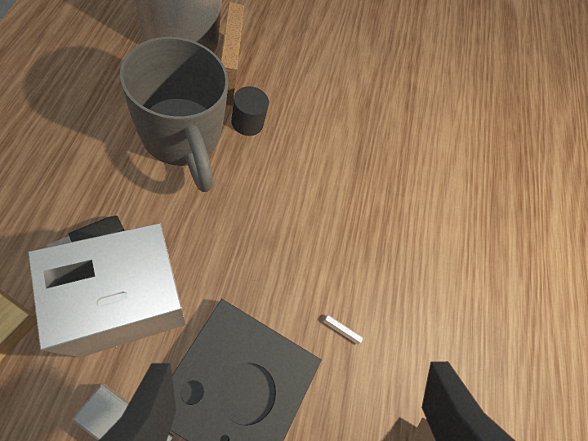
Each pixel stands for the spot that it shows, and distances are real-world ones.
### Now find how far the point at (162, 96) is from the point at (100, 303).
192 mm

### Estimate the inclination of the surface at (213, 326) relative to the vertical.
90 degrees

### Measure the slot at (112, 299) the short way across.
5 mm

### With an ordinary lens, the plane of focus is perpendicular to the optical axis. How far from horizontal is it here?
26 degrees

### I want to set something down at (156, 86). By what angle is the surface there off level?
86 degrees

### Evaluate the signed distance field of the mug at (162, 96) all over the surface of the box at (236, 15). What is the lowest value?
10 mm

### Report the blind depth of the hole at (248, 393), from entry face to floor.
4 mm

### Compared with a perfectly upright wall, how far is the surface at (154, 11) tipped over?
2 degrees

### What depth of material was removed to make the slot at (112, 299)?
3 mm

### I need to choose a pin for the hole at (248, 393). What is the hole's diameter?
37 mm

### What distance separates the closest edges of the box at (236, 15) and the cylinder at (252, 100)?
6 mm

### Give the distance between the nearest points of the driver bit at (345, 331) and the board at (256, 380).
26 mm

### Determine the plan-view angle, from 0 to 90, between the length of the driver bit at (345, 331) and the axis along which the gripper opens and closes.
31 degrees

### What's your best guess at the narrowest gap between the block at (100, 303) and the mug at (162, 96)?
46 mm

